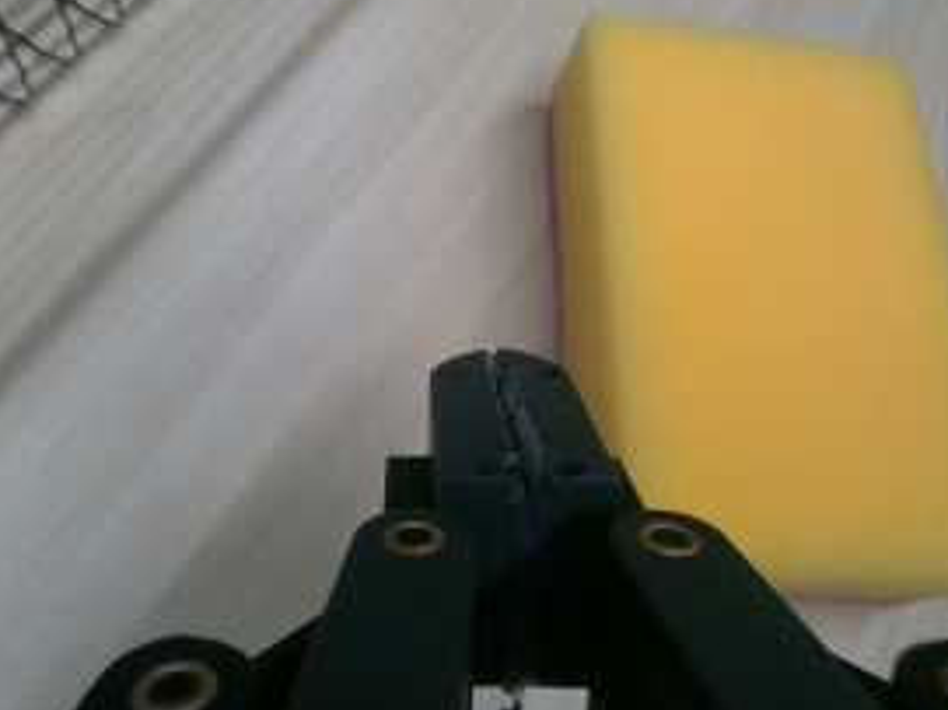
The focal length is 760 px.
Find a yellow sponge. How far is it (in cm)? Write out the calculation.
Pixel: (774, 337)
Opposite edges: (682, 30), (845, 595)
Span in the image = √((845 - 682)² + (595 - 30)²) = 588 px
Physical span ≈ 11.0 cm
Distance from the camera = focal length × physical span / span in the image = 760 × 11.0 / 588 = 14.2 cm
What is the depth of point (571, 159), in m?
0.15
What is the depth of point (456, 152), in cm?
16.9
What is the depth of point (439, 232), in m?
0.16
